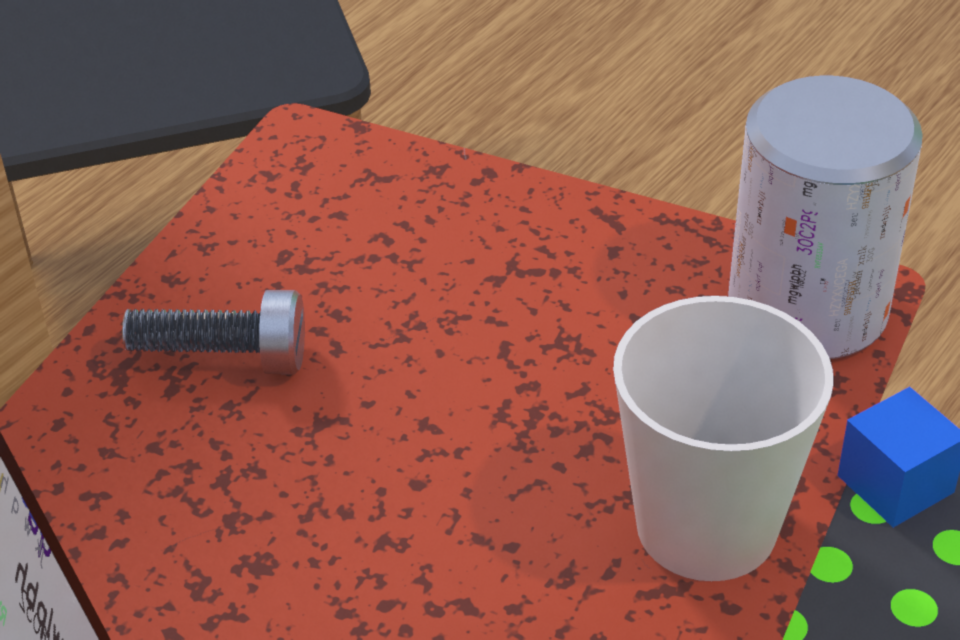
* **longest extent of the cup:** 112 mm
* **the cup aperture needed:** 76 mm
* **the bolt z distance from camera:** 776 mm
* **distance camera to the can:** 723 mm
